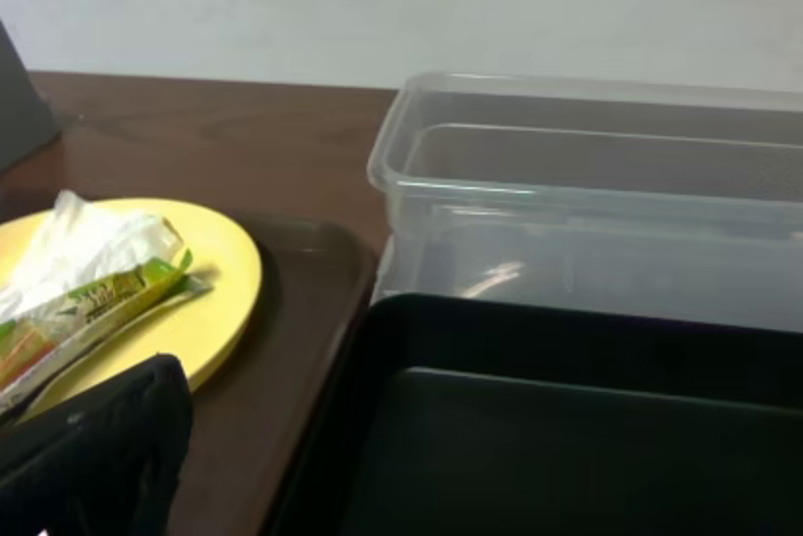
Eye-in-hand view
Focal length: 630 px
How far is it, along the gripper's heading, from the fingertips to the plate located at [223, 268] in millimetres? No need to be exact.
roughly 230 millimeters
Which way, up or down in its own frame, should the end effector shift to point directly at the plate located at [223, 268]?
down
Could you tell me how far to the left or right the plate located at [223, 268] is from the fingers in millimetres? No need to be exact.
154 millimeters to the left
